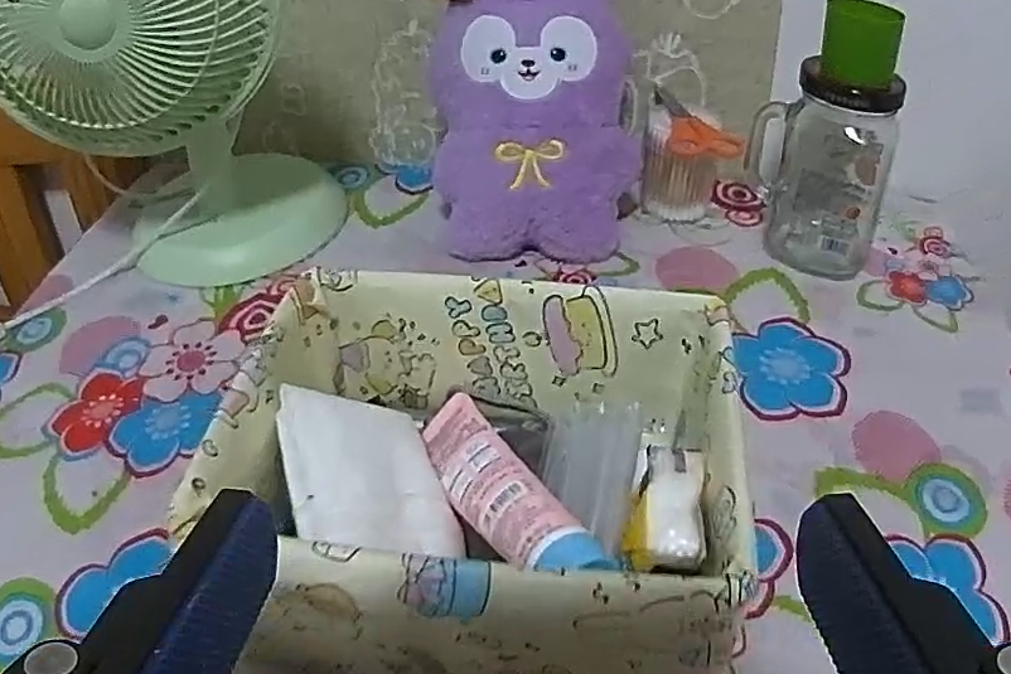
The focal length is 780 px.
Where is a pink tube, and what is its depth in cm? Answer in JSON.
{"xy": [498, 486], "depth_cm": 30.2}
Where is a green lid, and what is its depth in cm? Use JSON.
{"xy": [862, 44], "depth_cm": 43.7}
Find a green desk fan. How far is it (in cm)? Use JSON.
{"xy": [126, 39], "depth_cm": 36.9}
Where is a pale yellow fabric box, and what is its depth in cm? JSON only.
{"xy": [492, 638], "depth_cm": 24.4}
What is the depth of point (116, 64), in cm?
37.6
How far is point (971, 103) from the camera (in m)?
0.577
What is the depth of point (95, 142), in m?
0.428
